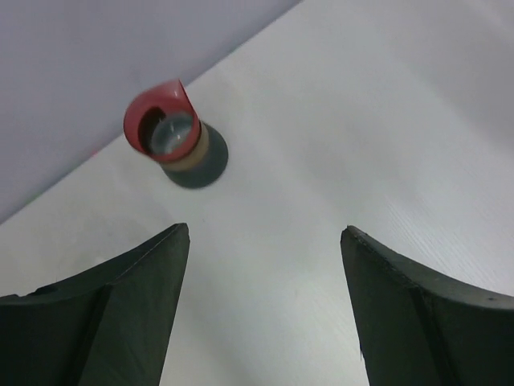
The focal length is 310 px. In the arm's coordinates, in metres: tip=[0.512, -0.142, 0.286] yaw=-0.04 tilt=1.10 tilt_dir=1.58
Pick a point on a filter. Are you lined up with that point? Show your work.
Filter: pixel (163, 128)
Going straight down, the gripper lands at: (284, 254)
Gap right in the picture ~ -0.123 m
Gap up in the picture ~ 0.129 m
Picture right, in the arm's axes = (cos(yaw), sin(yaw)) = (cos(-0.04), sin(-0.04)) = (0.999, -0.040)
Picture up, in the arm's axes = (-sin(yaw), cos(yaw)) = (0.040, 0.999)
Move = gap right * picture right + gap up * picture up = -0.123 * (0.999, -0.040) + 0.129 * (0.040, 0.999) = (-0.118, 0.134) m
New position = tip + move = (0.512, -0.142) + (-0.118, 0.134) = (0.394, -0.008) m
Length of the move = sqrt((-0.118)**2 + 0.134**2) = 0.179 m
Lined up (within 0.02 m)? 0.179 >= 0.02, so no
